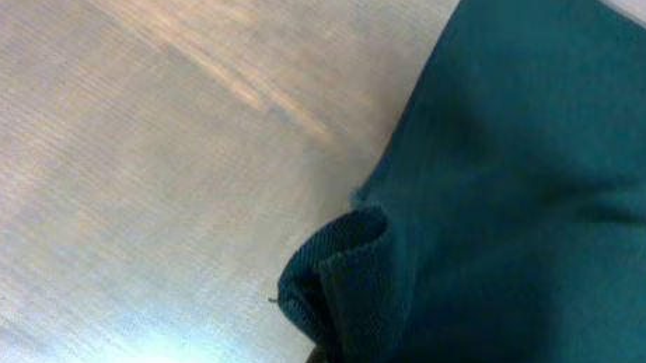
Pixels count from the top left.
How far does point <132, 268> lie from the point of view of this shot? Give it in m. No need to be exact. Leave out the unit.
0.26
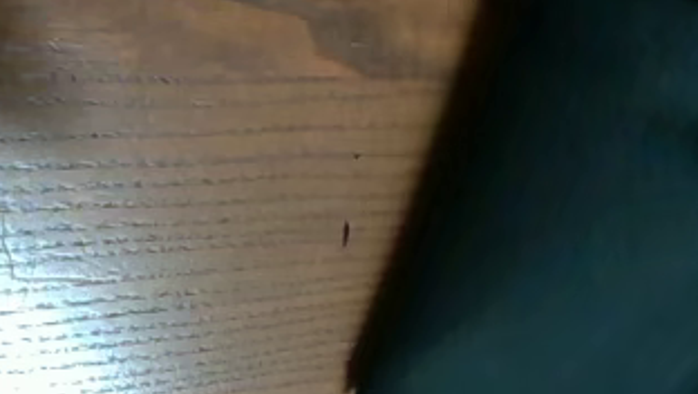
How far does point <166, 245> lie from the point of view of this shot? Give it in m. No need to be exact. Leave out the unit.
0.15
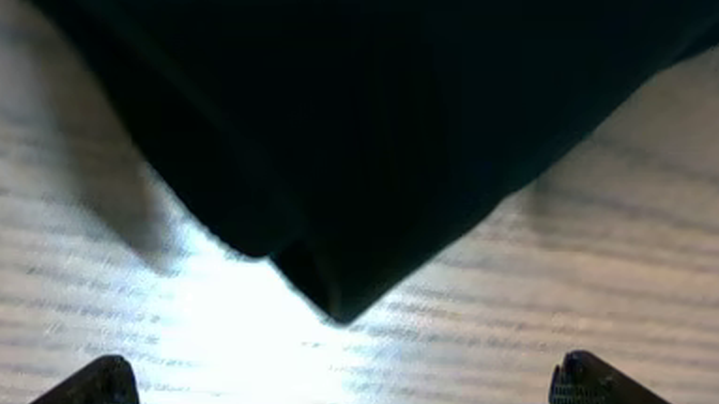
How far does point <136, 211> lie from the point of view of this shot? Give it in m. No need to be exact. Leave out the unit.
0.11
